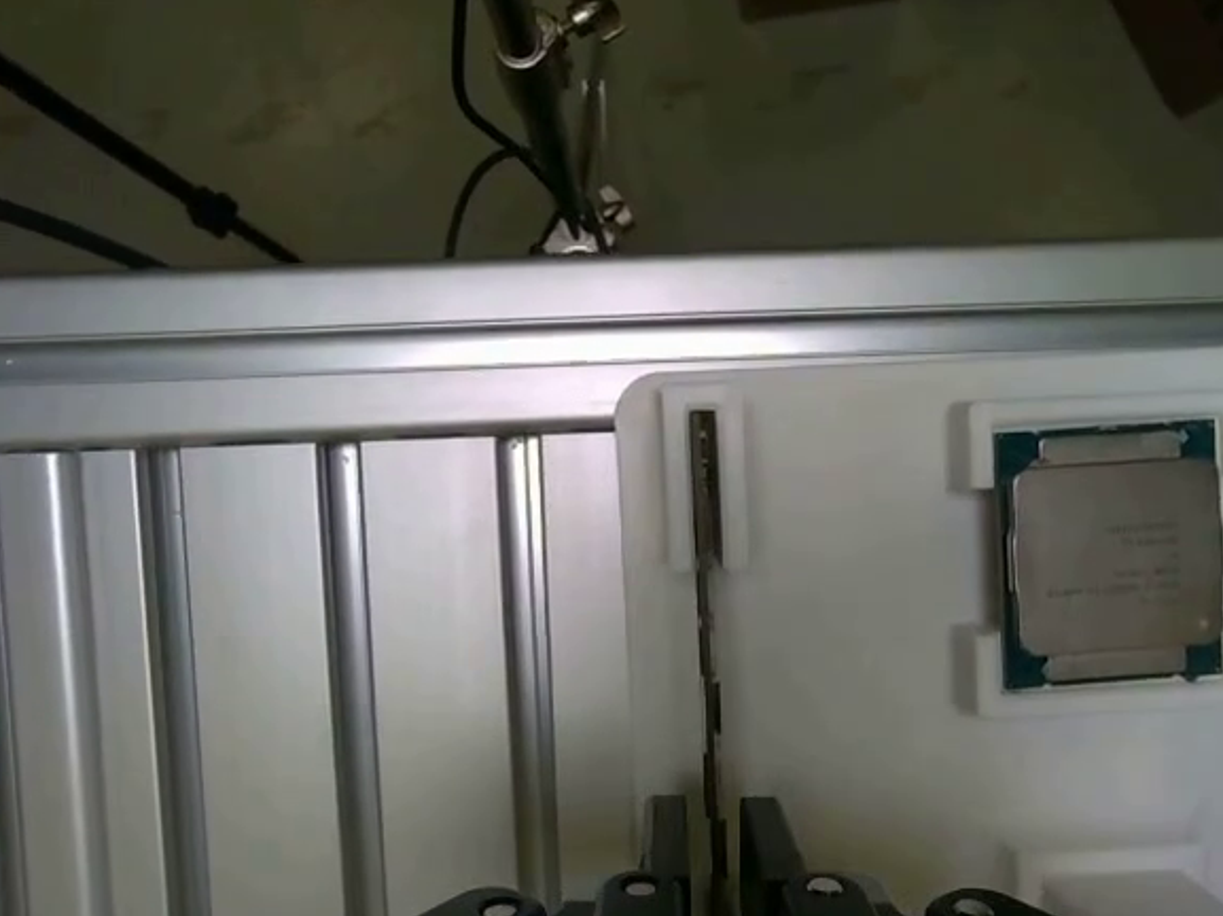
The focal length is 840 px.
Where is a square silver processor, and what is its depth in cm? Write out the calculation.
Position in the image: (1118, 541)
Edges: (1011, 565), (1221, 551)
Size in pixels = √((1221 − 1011)² + (565 − 551)²) = 210 px
Physical size ≈ 4.2 cm
Depth = focal length × physical size / size in pixels = 840 × 4.2 / 210 = 16.8 cm
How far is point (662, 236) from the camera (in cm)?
100.6
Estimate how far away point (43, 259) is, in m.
0.98
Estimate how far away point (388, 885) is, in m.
0.18
